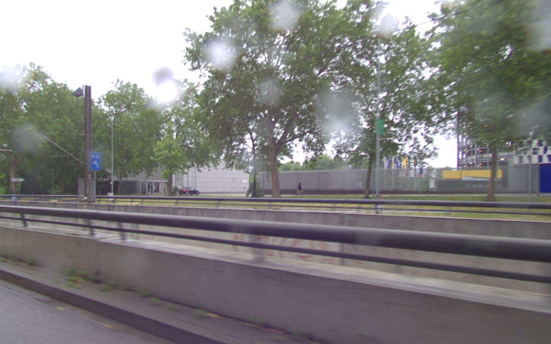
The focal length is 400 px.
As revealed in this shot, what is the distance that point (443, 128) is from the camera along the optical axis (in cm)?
3494

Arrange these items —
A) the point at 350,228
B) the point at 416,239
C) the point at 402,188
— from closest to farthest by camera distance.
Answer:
the point at 416,239, the point at 350,228, the point at 402,188

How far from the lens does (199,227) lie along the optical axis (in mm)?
15300

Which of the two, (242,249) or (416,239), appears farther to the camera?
(242,249)

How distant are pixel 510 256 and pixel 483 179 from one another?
1573 inches

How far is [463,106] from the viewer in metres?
36.2

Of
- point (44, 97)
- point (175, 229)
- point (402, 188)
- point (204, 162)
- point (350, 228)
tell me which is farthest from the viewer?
point (44, 97)

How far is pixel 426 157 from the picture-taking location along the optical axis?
41725mm

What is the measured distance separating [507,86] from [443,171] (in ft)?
95.8

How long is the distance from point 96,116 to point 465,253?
67.0 metres

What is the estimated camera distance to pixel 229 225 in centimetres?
1441

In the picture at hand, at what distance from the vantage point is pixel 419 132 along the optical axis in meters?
41.6

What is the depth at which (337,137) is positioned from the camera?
4575 cm

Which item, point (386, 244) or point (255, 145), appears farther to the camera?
point (255, 145)

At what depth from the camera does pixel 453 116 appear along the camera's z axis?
35062 millimetres

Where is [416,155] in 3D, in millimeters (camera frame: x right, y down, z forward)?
(14218, -1646, 42265)

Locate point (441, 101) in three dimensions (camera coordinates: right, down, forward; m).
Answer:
(14.70, -6.05, 37.58)

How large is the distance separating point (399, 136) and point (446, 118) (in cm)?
681

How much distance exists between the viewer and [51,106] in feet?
193

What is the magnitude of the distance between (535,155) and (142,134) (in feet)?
158

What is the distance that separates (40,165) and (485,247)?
7300 cm

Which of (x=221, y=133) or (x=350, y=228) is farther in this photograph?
(x=221, y=133)

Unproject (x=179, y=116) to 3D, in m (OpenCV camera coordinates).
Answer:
(-13.12, -7.35, 54.26)
